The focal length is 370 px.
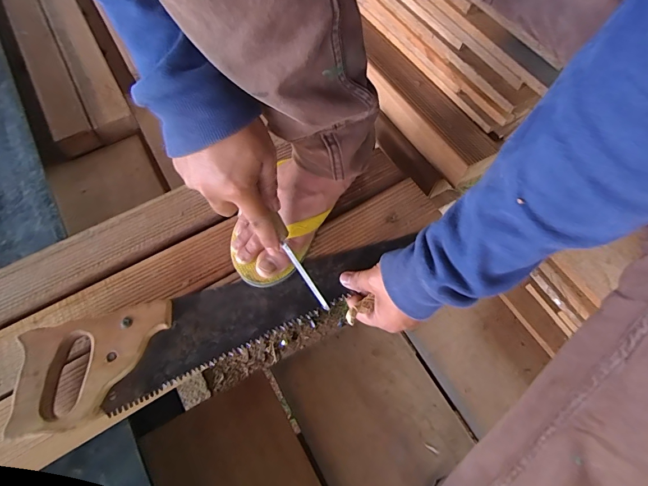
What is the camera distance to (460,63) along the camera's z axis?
1.593 ft

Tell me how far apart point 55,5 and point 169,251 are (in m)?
0.82

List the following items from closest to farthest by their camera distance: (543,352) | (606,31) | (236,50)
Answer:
(606,31), (236,50), (543,352)

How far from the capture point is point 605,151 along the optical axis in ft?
0.67

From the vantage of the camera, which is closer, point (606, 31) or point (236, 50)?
point (606, 31)

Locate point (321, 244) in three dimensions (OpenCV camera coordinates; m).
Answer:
(-0.003, 0.002, 0.448)

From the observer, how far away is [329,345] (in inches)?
21.48

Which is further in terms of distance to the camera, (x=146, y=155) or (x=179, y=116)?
(x=146, y=155)

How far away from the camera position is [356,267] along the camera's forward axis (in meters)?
0.44

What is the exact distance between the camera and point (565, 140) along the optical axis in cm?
22.2

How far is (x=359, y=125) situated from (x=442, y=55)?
23.7cm

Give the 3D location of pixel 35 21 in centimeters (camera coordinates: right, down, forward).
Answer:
(-63.0, -48.3, 81.8)

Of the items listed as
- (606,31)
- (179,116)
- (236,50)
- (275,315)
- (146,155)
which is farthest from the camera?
(146,155)

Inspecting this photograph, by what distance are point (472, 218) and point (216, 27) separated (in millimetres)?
227

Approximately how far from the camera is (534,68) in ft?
1.36

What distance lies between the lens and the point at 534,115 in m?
0.26

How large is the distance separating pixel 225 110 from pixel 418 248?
0.667 ft

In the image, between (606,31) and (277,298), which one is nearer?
(606,31)

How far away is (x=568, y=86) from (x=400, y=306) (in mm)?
218

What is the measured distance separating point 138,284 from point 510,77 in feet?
1.65

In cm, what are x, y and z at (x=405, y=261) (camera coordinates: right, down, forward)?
(7.7, 1.8, 34.9)

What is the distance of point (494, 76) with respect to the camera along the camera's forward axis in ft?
1.51

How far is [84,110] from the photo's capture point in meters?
0.70
